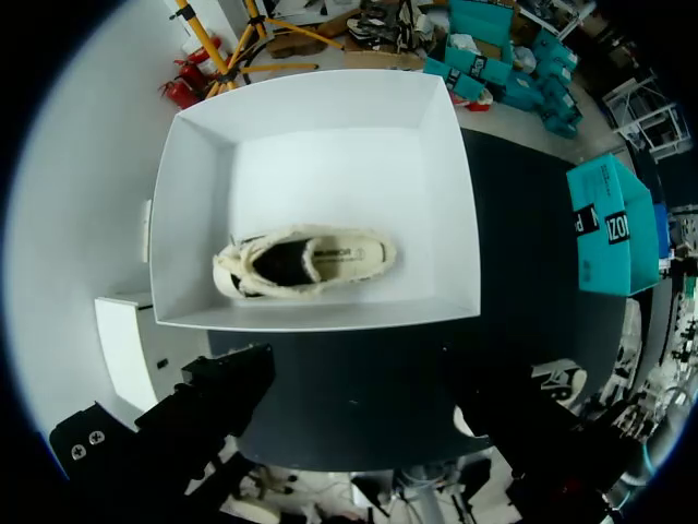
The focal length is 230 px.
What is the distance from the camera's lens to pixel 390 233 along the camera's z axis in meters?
0.340

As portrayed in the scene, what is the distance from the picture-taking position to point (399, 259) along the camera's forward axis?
1.116 feet

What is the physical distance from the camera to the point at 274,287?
252mm

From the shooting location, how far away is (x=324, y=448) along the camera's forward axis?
344mm

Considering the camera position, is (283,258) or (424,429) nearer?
(283,258)

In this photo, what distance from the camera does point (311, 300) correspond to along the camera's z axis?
0.341 m

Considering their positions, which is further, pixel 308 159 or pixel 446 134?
pixel 308 159

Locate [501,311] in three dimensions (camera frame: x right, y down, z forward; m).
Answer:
(0.258, 0.077, 0.344)

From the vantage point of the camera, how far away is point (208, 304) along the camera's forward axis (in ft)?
1.048

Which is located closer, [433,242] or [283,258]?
[283,258]

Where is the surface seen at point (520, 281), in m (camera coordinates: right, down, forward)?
(0.304, 0.024, 0.344)

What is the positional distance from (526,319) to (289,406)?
18.35 inches

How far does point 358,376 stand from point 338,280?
172 mm

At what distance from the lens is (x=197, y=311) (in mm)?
284

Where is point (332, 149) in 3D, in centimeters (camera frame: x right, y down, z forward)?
(-3.7, -19.3, 33.9)

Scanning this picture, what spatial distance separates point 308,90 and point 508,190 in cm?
37.6

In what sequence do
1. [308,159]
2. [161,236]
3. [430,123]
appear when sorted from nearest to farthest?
[161,236] < [430,123] < [308,159]

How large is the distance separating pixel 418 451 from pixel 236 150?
2.220 feet

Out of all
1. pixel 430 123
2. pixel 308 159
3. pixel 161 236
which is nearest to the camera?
pixel 161 236

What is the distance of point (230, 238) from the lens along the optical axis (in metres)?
0.338

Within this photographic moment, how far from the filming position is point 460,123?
1.105 metres

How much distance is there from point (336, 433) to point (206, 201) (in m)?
0.468

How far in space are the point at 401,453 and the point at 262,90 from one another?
2.126 feet
